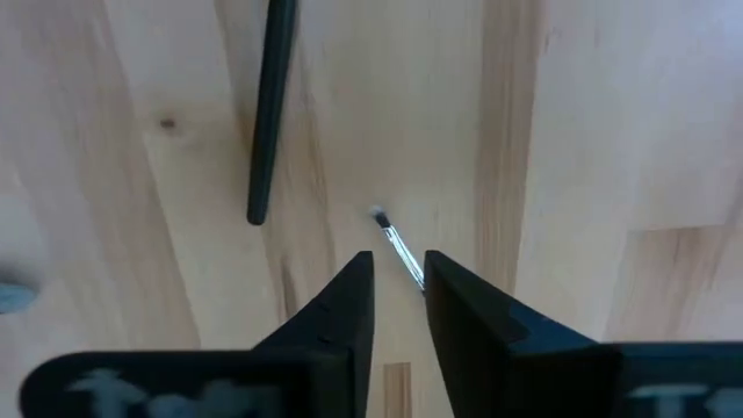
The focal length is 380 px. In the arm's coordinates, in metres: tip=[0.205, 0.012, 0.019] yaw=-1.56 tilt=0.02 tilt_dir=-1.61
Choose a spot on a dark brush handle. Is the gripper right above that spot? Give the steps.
Dark brush handle: pixel (269, 110)
Where the gripper would land: (396, 225)
Error right in the image ≈ -0.041 m
Error up in the image ≈ 0.041 m
Image right, in the arm's axes = (cos(yaw), sin(yaw)) = (cos(-1.56), sin(-1.56)) = (0.011, -1.000)
Image up, in the arm's axes = (-sin(yaw), cos(yaw)) = (1.000, 0.011)
Move = error right * image right + error up * image up = -0.041 * (0.011, -1.000) + 0.041 * (1.000, 0.011) = (0.041, 0.041) m
Target = tip + move = (0.205, 0.012) + (0.041, 0.041) = (0.246, 0.053) m
Length of the move = sqrt(0.041^2 + 0.041^2) = 0.058 m
Lined up (within 0.02 m)? 0.058 >= 0.02, so no
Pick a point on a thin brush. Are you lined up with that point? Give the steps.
Thin brush: pixel (398, 251)
Where the gripper would land: (396, 225)
Error right in the image ≈ 0.002 m
Error up in the image ≈ -0.011 m
Image right, in the arm's axes = (cos(yaw), sin(yaw)) = (cos(-1.56), sin(-1.56)) = (0.011, -1.000)
Image up, in the arm's axes = (-sin(yaw), cos(yaw)) = (1.000, 0.011)
Move = error right * image right + error up * image up = 0.002 * (0.011, -1.000) + (-0.011) * (1.000, 0.011) = (-0.011, -0.002) m
Target = tip + move = (0.205, 0.012) + (-0.011, -0.002) = (0.194, 0.010) m
Length of the move = sqrt((-0.011)^2 + (-0.002)^2) = 0.011 m
Lined up (within 0.02 m)? 0.011 < 0.02, so yes
